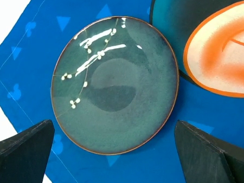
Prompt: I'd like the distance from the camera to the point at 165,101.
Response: 29.4cm

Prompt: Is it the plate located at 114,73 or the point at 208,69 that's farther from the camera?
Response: The plate located at 114,73

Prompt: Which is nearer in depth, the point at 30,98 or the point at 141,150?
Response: The point at 141,150

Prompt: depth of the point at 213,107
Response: 28.4cm

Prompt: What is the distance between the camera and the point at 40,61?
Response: 42.0cm

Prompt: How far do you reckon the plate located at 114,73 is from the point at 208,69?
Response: 13.8cm

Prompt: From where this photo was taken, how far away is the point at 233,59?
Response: 28.5cm

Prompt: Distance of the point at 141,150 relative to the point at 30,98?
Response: 24.5cm

